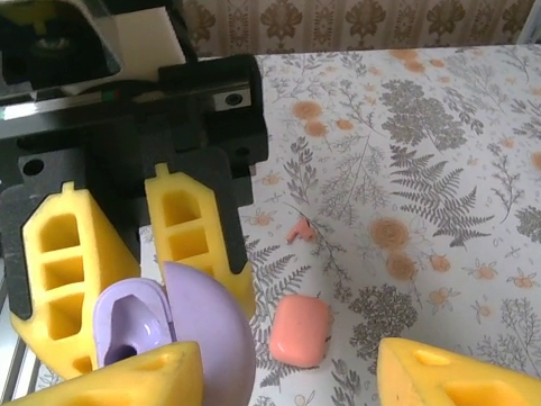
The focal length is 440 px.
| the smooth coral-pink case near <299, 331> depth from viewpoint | 355 mm. |
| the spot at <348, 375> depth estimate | 352 mm. |
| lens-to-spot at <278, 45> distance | 744 mm. |
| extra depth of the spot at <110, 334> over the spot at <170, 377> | 39 mm. |
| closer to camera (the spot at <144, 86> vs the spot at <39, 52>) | The spot at <39, 52>. |
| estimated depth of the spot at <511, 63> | 665 mm. |
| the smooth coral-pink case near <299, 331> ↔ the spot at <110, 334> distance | 259 mm. |
